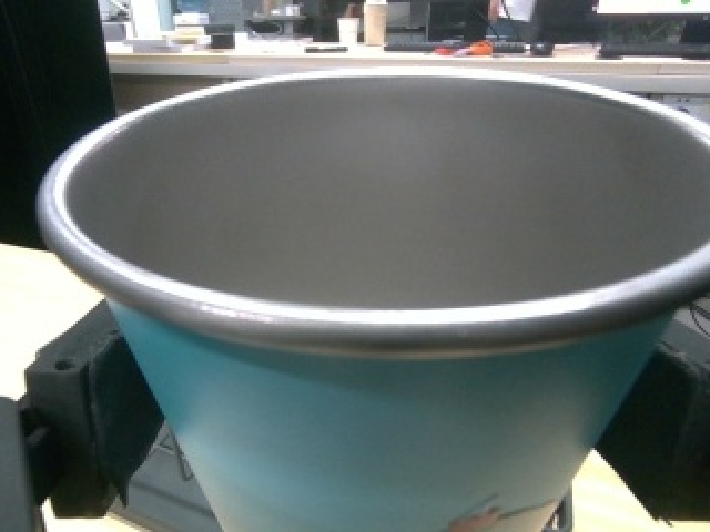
What depth would a depth sensor at the camera report for the cup at 402,333 in mm? Format: JSON
=> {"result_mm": 39}
